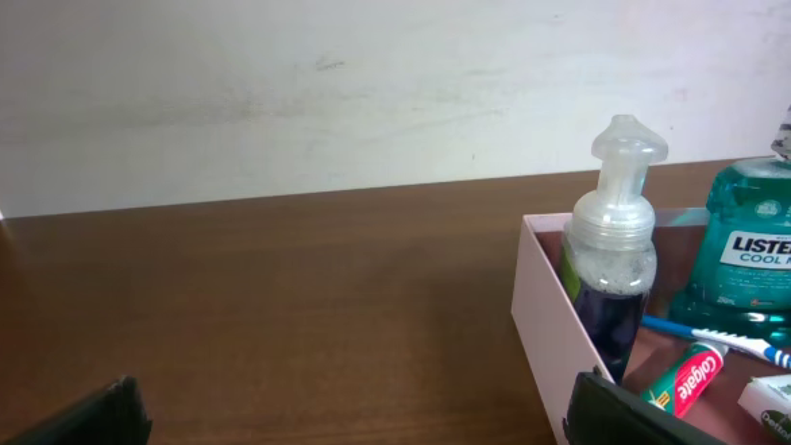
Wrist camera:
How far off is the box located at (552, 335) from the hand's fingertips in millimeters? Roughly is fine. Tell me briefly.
215 millimetres away.
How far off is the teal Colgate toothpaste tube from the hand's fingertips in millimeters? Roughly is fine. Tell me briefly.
264 millimetres away.
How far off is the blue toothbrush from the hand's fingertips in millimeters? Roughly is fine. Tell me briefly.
341 millimetres away.
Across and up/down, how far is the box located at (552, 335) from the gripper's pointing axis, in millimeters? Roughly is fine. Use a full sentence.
Move the gripper 120 millimetres to the right and 99 millimetres down.
